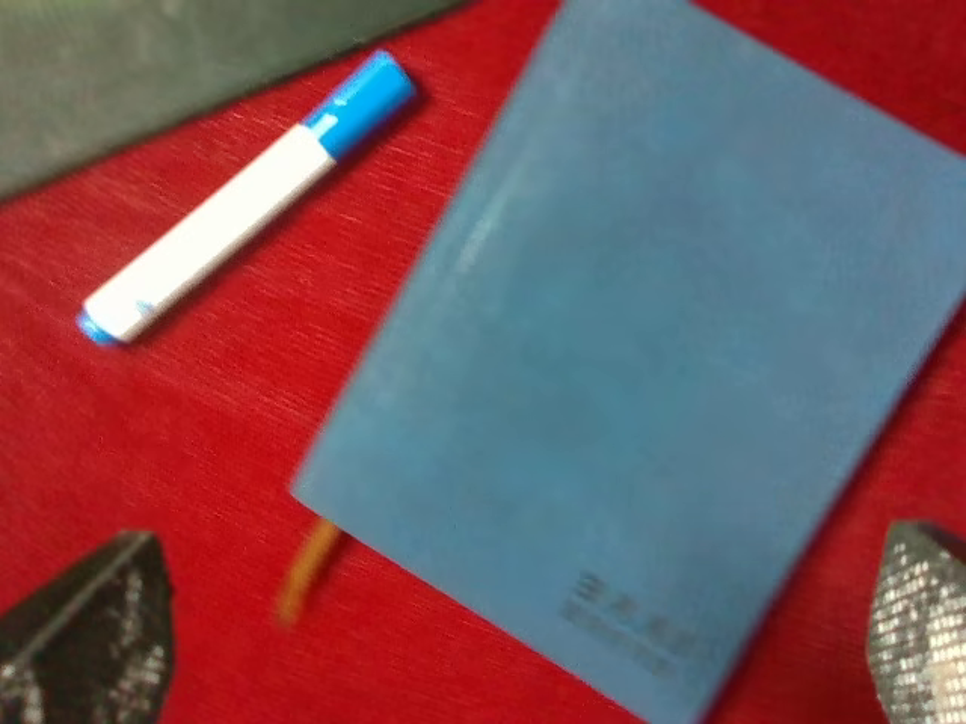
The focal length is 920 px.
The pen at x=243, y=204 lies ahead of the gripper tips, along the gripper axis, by 21.6 centimeters.
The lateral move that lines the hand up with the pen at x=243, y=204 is 7.9 centimeters to the left.
